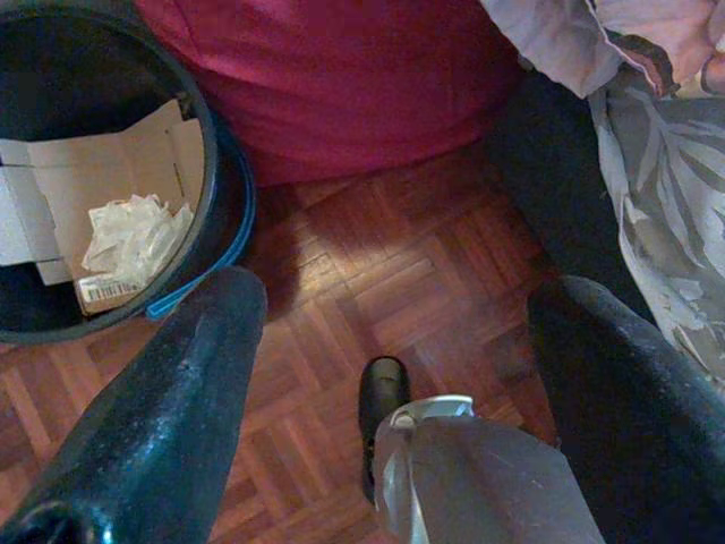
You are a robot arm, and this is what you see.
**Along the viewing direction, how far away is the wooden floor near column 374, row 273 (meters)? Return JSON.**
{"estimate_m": 0.653}

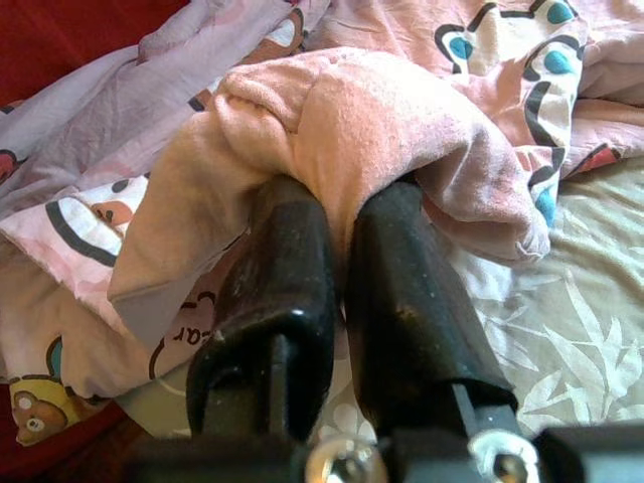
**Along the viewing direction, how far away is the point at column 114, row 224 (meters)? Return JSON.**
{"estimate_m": 0.319}

